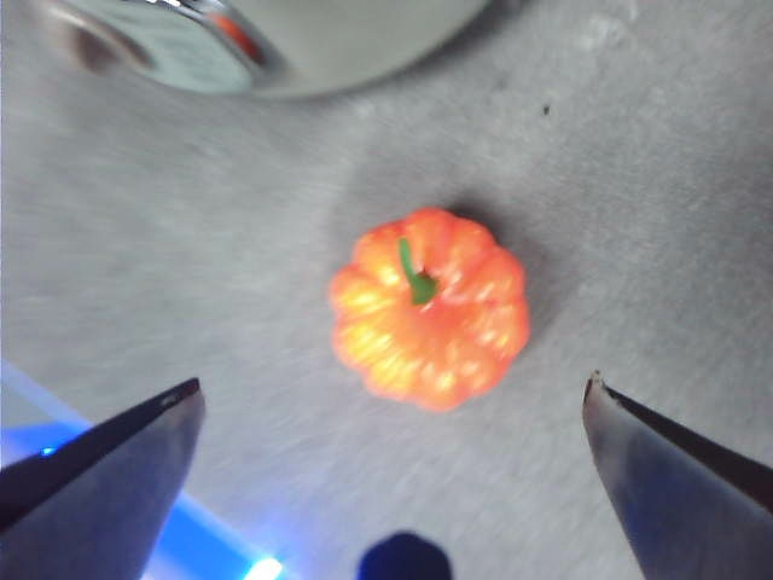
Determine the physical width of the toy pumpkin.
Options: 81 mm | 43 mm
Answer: 81 mm
